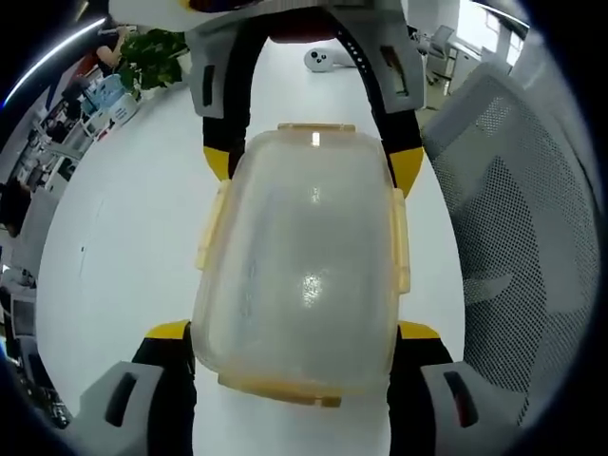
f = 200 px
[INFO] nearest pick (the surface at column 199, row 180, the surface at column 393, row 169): surface at column 393, row 169
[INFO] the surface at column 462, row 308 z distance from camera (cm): 13.8
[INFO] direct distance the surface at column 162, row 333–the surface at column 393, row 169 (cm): 15.6
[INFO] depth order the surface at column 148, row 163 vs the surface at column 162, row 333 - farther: surface at column 148, row 163
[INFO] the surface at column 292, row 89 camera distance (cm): 31.6
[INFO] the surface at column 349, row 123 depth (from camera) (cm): 25.3
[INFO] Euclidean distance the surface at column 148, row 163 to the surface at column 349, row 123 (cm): 35.2
